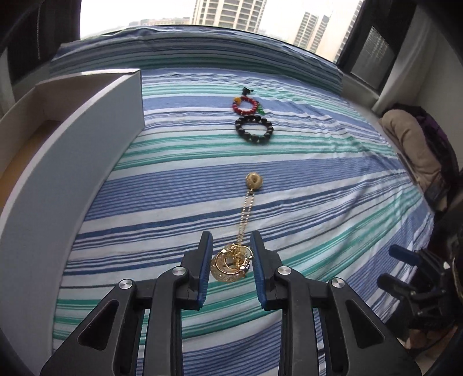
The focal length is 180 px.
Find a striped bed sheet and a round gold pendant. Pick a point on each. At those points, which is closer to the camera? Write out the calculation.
Striped bed sheet: pixel (318, 188), depth ≈ 25.3 cm
Round gold pendant: pixel (254, 181), depth ≈ 22.9 cm
Comparison: 22.9 < 25.3
Answer: round gold pendant
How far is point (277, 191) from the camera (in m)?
0.230
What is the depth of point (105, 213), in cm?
16.3
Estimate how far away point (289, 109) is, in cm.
38.2
